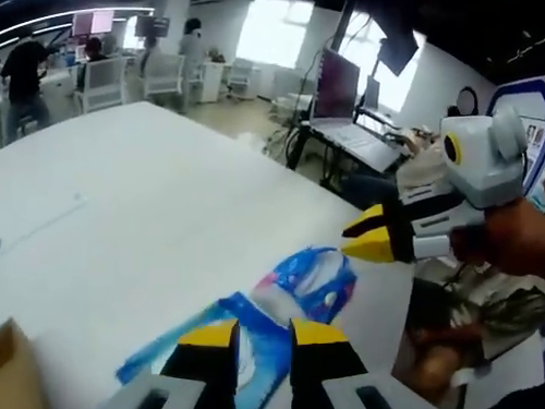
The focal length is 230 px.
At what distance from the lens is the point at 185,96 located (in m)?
2.812

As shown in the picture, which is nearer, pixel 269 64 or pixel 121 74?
pixel 121 74

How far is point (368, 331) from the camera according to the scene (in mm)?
284

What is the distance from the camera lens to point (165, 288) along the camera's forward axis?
26.3 cm

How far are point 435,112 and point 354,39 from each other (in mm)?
1976

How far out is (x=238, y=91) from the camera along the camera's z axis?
4136 millimetres

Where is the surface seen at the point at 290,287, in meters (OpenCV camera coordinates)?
(0.022, 0.098, 0.261)

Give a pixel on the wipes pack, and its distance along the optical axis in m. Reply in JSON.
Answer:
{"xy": [245, 358], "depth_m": 0.192}

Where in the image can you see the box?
(0, 385)

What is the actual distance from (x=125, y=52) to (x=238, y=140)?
2549 mm

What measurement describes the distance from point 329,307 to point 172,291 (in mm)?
202

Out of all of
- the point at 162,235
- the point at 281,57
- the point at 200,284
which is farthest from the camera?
the point at 281,57

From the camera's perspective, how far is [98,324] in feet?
0.618

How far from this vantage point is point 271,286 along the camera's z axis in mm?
265

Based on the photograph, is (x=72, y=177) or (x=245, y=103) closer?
(x=72, y=177)

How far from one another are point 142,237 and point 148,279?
80 millimetres

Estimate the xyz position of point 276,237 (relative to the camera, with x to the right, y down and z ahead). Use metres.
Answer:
(0.007, 0.056, 0.397)

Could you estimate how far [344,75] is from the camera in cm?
66.9

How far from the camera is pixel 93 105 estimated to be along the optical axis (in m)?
1.606
